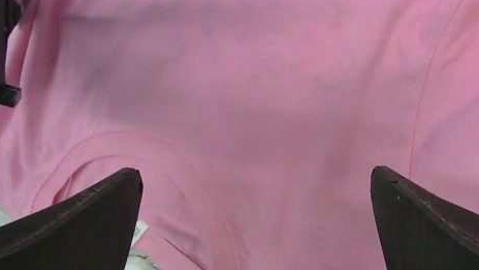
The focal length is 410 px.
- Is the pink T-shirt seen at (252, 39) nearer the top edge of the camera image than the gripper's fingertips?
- Yes.
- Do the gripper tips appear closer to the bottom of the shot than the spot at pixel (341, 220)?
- No.
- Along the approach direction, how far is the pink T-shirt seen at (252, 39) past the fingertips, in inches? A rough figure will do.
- 5 inches.
